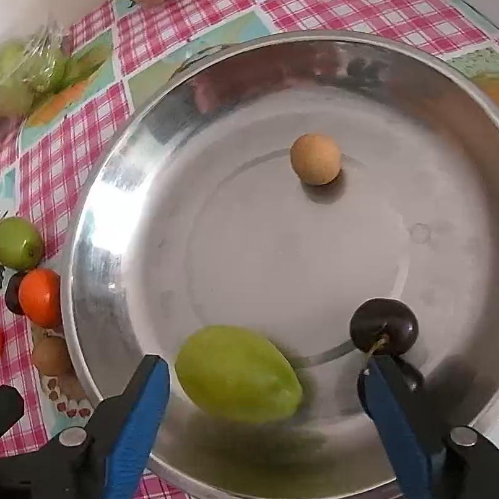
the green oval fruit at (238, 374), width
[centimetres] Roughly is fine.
Probably around 5 centimetres.
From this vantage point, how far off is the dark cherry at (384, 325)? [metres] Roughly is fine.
Roughly 0.14 metres from the viewpoint.
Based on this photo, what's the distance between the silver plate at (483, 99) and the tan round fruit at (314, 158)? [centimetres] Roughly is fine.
Just about 9 centimetres.
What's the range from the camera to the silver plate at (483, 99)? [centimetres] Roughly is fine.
Roughly 14 centimetres.
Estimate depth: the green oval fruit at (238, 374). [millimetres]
Looks like 139 millimetres.
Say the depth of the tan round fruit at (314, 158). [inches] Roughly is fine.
Depth: 7 inches.
